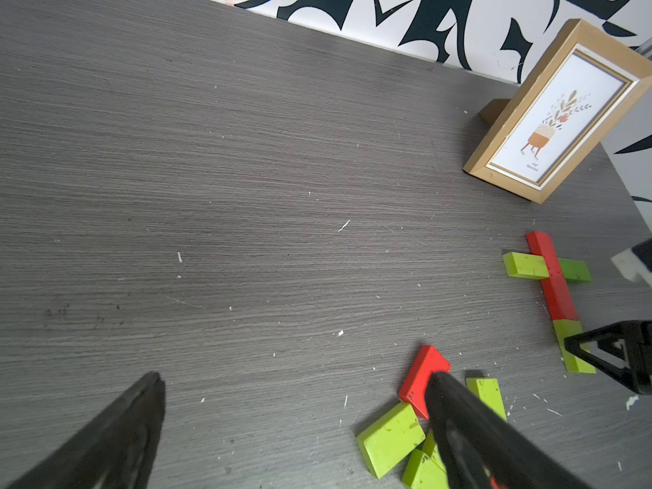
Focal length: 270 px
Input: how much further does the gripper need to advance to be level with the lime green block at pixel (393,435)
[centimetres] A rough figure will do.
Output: 8 cm.
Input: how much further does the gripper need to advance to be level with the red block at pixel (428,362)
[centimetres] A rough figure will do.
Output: 13 cm.
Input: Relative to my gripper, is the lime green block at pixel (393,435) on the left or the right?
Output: Right.
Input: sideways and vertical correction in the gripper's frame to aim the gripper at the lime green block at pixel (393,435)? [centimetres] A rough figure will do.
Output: Right 9 cm, down 18 cm.
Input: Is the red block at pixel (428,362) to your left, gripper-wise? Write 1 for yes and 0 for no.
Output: 0
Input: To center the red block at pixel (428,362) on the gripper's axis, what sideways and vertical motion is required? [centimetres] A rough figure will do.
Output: Right 14 cm, down 15 cm.
